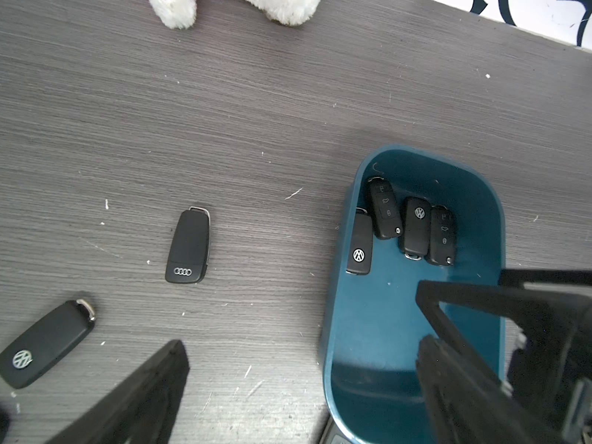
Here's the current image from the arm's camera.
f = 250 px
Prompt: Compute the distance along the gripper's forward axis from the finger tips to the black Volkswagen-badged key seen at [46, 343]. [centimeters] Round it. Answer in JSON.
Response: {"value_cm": 7}

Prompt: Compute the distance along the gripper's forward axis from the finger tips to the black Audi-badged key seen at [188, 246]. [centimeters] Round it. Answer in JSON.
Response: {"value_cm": 13}

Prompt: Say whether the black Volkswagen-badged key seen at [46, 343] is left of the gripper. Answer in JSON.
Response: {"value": true}

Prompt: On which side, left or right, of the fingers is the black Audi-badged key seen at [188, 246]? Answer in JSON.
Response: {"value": "left"}

